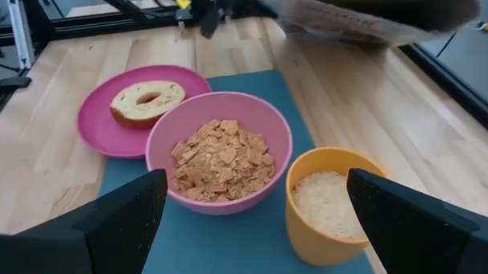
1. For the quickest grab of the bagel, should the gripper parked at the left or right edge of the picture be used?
left
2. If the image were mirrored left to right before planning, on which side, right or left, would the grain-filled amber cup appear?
left
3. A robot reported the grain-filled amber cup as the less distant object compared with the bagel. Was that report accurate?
yes
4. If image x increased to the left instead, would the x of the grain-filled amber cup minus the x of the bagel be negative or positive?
negative
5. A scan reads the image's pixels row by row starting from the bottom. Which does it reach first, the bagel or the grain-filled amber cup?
the grain-filled amber cup
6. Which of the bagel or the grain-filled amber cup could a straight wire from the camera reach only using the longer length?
the bagel
